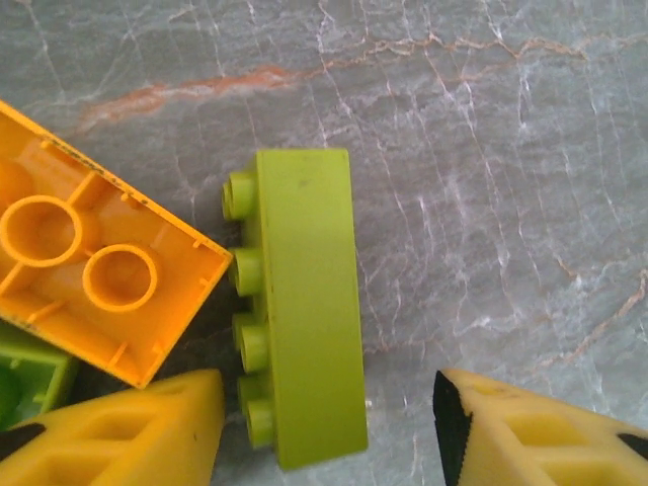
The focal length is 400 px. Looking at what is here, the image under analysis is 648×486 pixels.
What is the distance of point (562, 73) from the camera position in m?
0.140

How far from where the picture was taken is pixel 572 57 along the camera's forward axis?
0.141 meters

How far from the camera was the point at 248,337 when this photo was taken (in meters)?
0.080

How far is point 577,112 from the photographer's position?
0.142m

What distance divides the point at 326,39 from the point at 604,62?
0.360ft

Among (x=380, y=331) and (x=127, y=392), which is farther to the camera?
(x=380, y=331)

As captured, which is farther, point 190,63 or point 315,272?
point 190,63

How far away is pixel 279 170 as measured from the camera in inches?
2.99

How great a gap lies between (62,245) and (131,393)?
3.3cm

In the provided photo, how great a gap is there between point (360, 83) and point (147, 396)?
97 millimetres

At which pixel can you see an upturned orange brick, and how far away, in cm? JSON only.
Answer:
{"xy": [90, 273], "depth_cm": 7.3}

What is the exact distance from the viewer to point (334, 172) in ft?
0.258

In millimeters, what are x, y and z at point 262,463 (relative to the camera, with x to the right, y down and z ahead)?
(-15, 60, 108)

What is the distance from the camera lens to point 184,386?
8.3 centimetres

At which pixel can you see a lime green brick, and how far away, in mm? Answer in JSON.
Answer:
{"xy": [304, 305], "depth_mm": 78}

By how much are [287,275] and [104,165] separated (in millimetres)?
55

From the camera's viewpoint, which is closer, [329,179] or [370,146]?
[329,179]

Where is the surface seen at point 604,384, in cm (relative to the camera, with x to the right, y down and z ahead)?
(10.7, 5.2, 14.7)

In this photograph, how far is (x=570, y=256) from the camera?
0.465 feet
